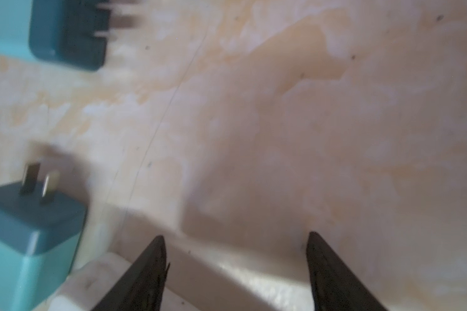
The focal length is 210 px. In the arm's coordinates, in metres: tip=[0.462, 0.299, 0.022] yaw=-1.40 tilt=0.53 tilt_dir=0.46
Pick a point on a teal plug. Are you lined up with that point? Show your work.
Teal plug: pixel (26, 220)
Going straight down, the gripper lands at: (234, 240)
Gap right in the image ~ -0.088 m
Gap up in the image ~ 0.013 m
Image right, in the arm's axes = (cos(yaw), sin(yaw)) = (cos(-1.40), sin(-1.40)) = (0.170, -0.985)
Image up, in the arm's axes = (-sin(yaw), cos(yaw)) = (0.985, 0.170)
Move = gap right * image right + gap up * image up = -0.088 * (0.170, -0.985) + 0.013 * (0.985, 0.170) = (-0.002, 0.089) m
Goal = tip + move = (0.462, 0.299) + (-0.002, 0.089) = (0.460, 0.388) m
Distance to move = sqrt((-0.002)**2 + 0.089**2) = 0.089 m
Lined up (within 0.02 m)? 0.089 >= 0.02, so no
